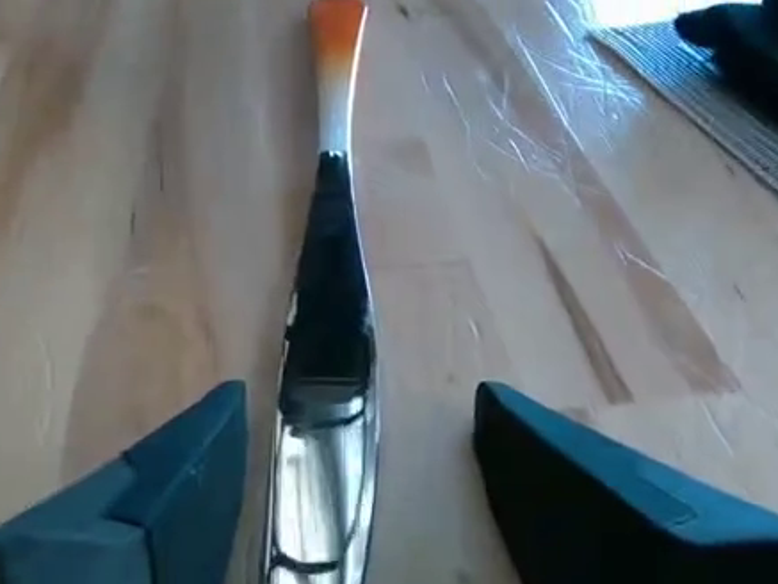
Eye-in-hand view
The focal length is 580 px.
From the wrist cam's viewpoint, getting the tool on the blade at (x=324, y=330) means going up.
